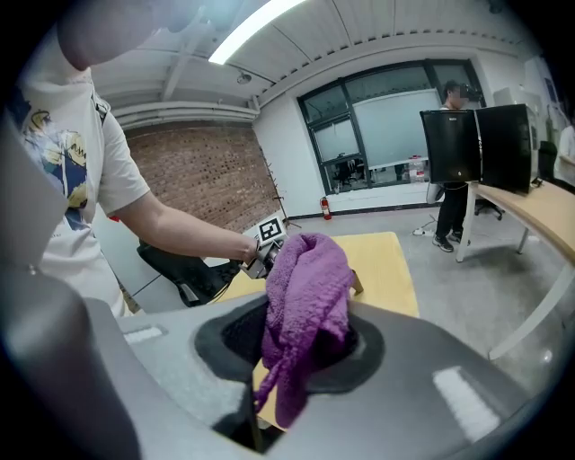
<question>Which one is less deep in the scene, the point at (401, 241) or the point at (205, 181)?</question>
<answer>The point at (401, 241).</answer>
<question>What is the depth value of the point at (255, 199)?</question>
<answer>8.6 feet.</answer>
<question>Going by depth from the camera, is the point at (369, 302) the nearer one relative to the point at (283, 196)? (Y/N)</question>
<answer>Y.</answer>
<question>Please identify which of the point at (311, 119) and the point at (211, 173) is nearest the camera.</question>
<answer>The point at (211, 173).</answer>
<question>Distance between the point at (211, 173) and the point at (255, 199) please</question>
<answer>3.1 feet.</answer>
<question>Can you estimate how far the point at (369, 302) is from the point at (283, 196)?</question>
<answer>9.6 feet.</answer>
